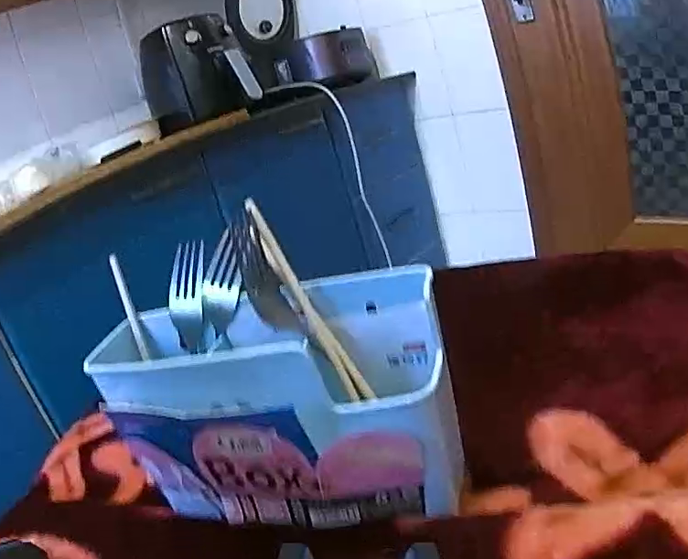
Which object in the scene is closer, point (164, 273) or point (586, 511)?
point (586, 511)

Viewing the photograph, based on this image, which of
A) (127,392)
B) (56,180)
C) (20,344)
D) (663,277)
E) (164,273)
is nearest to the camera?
(127,392)

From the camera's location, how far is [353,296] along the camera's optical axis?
0.292 meters

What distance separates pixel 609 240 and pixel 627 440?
1.262 meters

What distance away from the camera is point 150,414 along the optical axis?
0.257 metres

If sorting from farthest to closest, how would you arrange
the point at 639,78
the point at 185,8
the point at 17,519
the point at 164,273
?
the point at 185,8
the point at 639,78
the point at 164,273
the point at 17,519

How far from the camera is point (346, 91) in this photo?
1.336 m

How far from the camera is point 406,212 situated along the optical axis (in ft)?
5.093

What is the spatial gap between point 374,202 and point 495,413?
1.138m

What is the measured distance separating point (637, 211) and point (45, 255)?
1.330m

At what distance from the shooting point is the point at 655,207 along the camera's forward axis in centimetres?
129.3

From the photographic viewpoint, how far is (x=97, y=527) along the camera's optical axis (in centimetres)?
32.1

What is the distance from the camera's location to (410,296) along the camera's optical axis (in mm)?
281

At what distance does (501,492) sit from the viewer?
0.286m

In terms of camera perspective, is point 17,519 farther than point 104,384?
Yes

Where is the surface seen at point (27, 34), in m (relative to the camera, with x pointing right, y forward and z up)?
(-0.776, 1.169, 0.673)

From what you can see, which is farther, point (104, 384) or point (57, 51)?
point (57, 51)

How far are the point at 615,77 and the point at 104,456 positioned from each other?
1.342 m

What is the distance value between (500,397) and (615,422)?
7.7 cm

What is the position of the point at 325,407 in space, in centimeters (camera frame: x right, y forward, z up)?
(-0.8, 24.4, -5.7)

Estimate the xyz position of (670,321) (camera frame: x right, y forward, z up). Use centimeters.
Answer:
(23.7, 36.2, -1.9)

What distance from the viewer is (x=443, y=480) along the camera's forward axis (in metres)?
0.265

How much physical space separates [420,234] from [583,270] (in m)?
1.126
